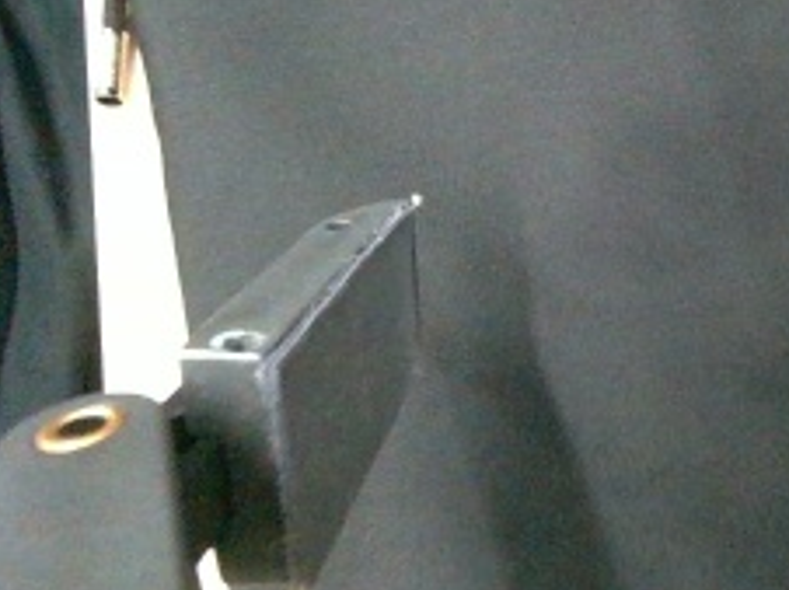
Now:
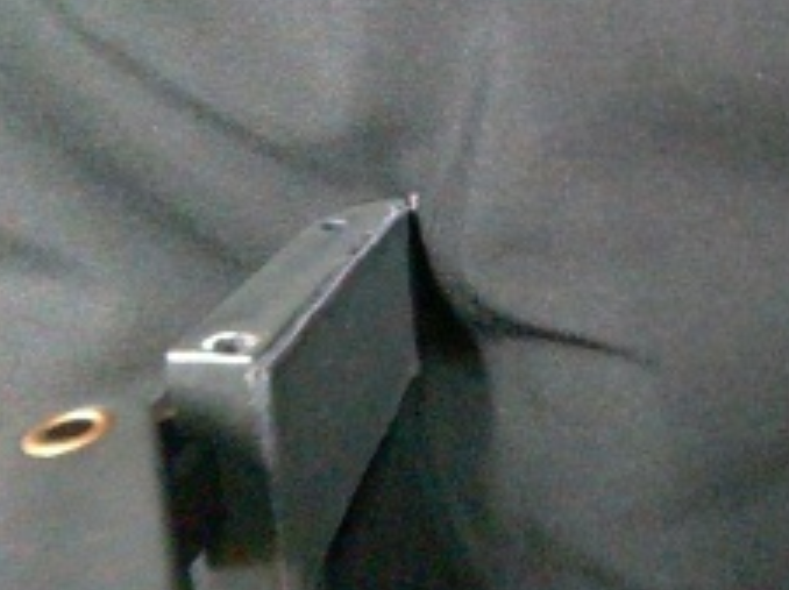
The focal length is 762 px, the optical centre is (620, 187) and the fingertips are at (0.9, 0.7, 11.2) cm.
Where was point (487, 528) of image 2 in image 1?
[567, 465]
